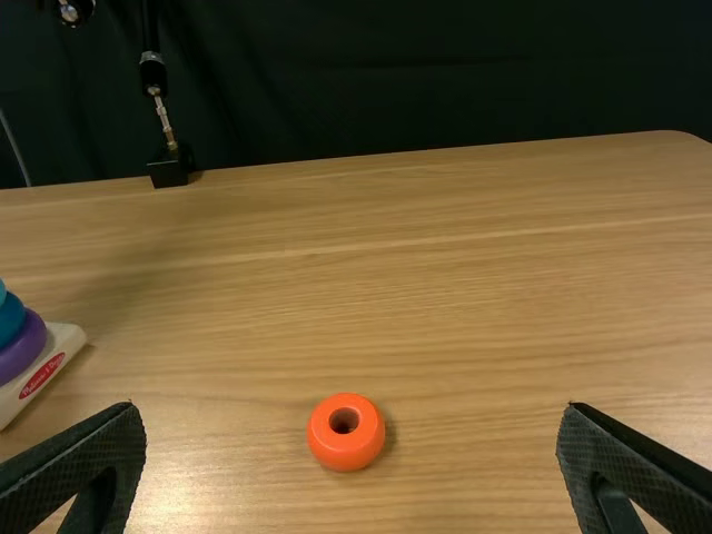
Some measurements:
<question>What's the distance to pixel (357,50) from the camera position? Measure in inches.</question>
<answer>approx. 24.6 inches</answer>
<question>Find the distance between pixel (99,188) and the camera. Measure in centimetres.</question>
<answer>approx. 59.1 centimetres</answer>
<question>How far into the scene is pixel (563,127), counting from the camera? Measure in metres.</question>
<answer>approx. 0.667 metres</answer>
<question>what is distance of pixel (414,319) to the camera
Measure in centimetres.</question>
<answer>approx. 33.0 centimetres</answer>
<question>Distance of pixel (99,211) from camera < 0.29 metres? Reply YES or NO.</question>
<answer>NO</answer>
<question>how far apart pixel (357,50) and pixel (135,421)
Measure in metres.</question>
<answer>approx. 0.640 metres</answer>
